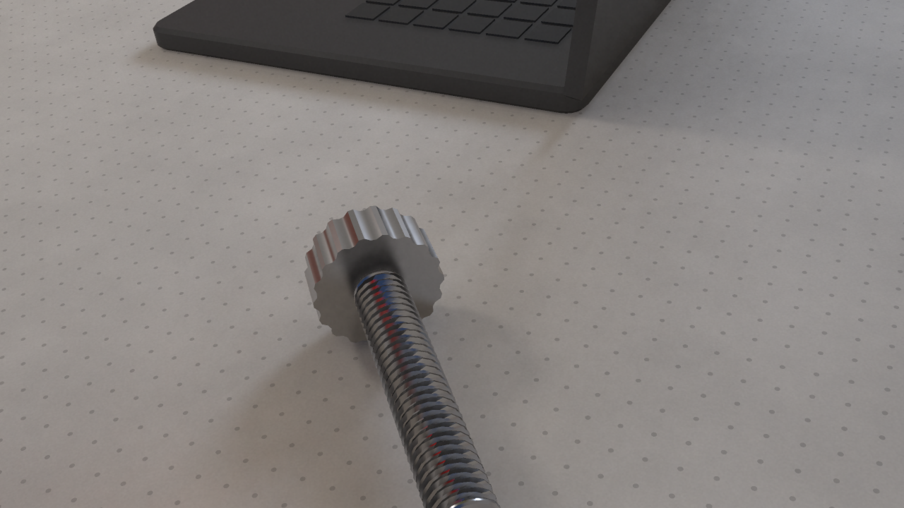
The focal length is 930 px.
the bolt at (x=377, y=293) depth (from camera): 255 millimetres
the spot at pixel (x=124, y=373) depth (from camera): 276 millimetres
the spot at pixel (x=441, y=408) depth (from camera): 218 millimetres
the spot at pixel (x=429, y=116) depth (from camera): 388 millimetres
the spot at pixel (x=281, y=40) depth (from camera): 436 millimetres
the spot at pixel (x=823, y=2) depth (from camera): 445 millimetres
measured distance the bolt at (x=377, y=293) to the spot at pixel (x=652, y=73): 203 millimetres
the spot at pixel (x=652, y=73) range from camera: 402 millimetres
